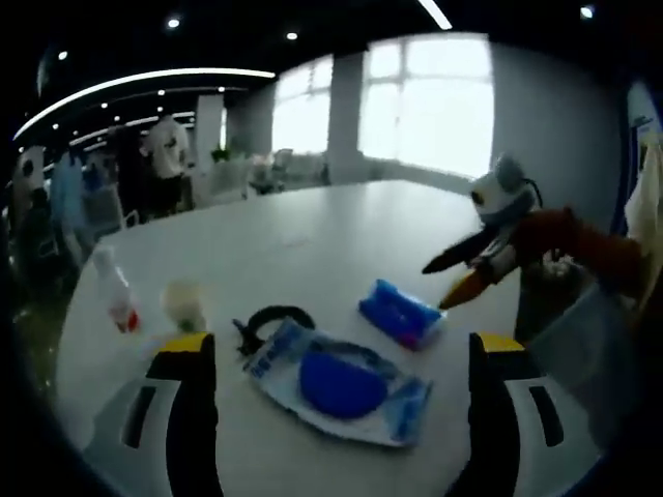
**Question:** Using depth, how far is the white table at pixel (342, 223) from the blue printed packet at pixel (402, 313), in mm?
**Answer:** I get 491mm.

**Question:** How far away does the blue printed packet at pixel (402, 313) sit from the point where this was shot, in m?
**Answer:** I'd say 0.325m.

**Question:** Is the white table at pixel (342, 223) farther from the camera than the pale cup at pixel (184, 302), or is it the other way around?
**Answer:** Farther: the white table

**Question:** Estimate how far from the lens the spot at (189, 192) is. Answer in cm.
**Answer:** About 226.0cm from the camera.

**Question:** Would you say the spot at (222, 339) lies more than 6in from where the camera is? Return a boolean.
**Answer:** True

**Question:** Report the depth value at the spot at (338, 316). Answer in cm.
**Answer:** Roughly 35.2cm.

